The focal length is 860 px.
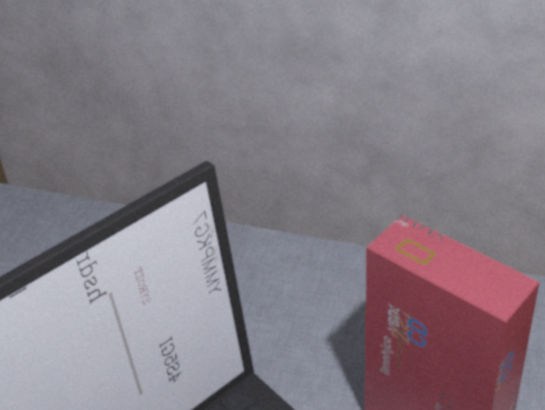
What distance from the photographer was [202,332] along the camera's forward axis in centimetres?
57.1

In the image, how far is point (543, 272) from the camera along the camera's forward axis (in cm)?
101.0

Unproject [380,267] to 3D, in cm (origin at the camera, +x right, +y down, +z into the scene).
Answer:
(6.3, 3.6, 49.8)

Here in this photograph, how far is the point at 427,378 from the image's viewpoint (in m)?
0.527

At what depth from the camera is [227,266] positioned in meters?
0.562

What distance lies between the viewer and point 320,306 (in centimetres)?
68.6

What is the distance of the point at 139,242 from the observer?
19.78 inches

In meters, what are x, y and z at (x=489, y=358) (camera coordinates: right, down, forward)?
(0.119, 0.084, 0.475)

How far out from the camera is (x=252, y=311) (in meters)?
0.686

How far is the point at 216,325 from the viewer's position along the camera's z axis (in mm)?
578
